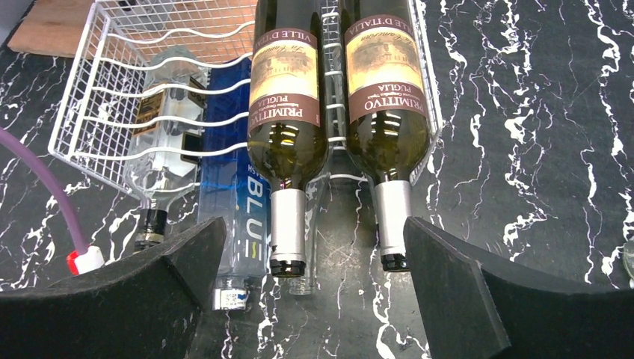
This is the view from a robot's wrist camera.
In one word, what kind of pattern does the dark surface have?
Marbled
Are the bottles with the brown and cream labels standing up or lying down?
Lying down
What's the spatial distance between point 197,153 and the blue bottle near 232,187 (centimeters)? Return JSON.
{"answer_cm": 5.2}
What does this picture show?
Several bottles lie in and over a white wire rack on a dark, white-veined surface, with two dark gripper fingers at the bottom edge.
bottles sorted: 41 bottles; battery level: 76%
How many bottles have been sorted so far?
41 bottles
Which sits closer to the camera, point 511,17 or the blue bottle near 232,187, in this frame? Return JSON.
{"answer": "blue bottle near 232,187"}
